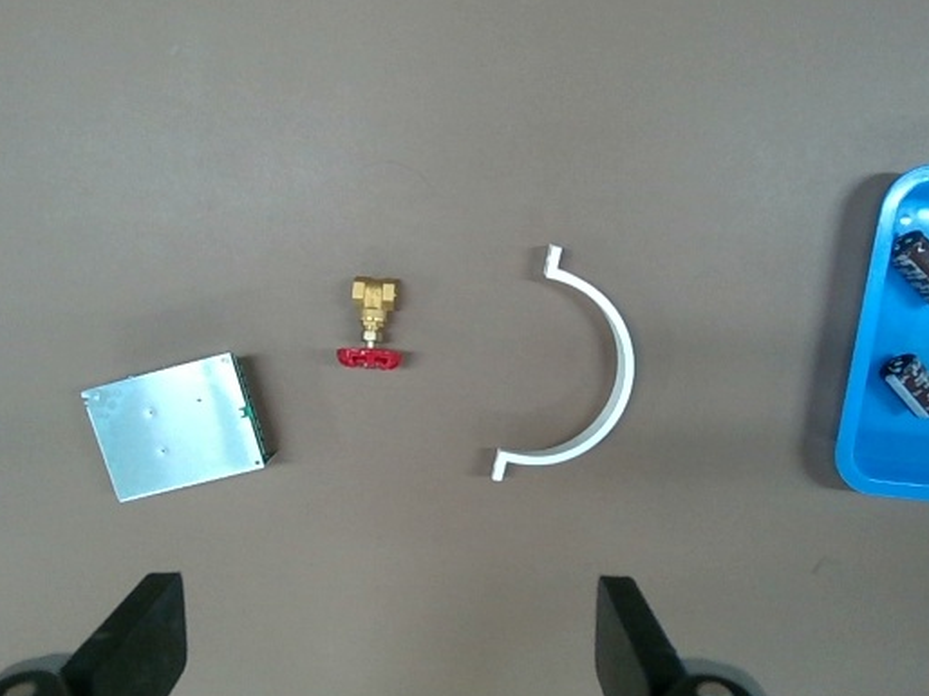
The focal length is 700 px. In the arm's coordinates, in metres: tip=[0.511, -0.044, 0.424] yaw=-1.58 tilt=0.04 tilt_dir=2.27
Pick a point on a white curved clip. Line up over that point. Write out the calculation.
White curved clip: pixel (591, 436)
Going straight down, the gripper lands at: (437, 365)
Offset right in the image ≈ 0.126 m
Offset up in the image ≈ -0.057 m
Image right, in the arm's axes = (cos(yaw), sin(yaw)) = (cos(-1.58), sin(-1.58)) = (-0.009, -1.000)
Image up, in the arm's axes = (-sin(yaw), cos(yaw)) = (1.000, -0.009)
Move = offset right × image right + offset up × image up = 0.126 × (-0.009, -1.000) + (-0.057) × (1.000, -0.009) = (-0.058, -0.125) m
Goal = tip + move = (0.511, -0.044) + (-0.058, -0.125) = (0.453, -0.169) m
Length of the move = √((-0.058)² + (-0.125)²) = 0.138 m
Lined up to begin with (within 0.02 m)? 0.138 ≥ 0.02, so no
